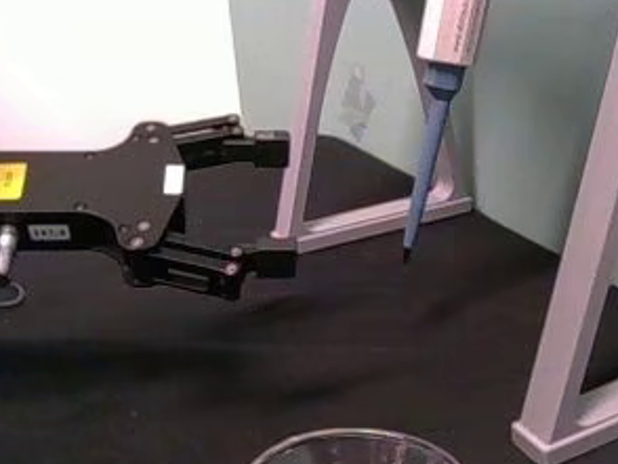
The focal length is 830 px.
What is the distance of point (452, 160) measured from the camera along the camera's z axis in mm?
658

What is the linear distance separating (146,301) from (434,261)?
200 millimetres

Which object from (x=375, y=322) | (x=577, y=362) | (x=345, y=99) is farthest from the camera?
(x=345, y=99)

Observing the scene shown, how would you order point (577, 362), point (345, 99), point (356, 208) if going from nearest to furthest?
1. point (577, 362)
2. point (356, 208)
3. point (345, 99)

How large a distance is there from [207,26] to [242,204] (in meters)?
0.447

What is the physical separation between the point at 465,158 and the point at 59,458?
0.401 meters

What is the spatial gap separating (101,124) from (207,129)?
70.0cm

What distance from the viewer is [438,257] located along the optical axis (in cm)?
58.8

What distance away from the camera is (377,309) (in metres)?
0.518

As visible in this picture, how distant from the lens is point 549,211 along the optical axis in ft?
1.919

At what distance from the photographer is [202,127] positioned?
419mm

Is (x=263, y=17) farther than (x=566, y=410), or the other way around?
(x=263, y=17)

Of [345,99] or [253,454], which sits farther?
[345,99]

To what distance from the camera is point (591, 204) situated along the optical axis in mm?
344

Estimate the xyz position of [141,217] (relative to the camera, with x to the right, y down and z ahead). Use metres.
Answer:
(-0.073, -0.006, 0.366)

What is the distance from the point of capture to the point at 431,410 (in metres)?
0.415

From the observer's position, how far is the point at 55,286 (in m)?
0.582

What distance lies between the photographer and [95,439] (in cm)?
41.1

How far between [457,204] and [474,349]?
0.209 m

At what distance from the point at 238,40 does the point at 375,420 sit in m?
0.761

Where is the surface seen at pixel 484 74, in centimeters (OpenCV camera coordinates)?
(13.1, -11.7, 62.3)

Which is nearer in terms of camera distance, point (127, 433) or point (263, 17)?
point (127, 433)

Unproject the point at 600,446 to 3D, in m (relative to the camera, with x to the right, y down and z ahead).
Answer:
(0.137, 0.101, 0.379)
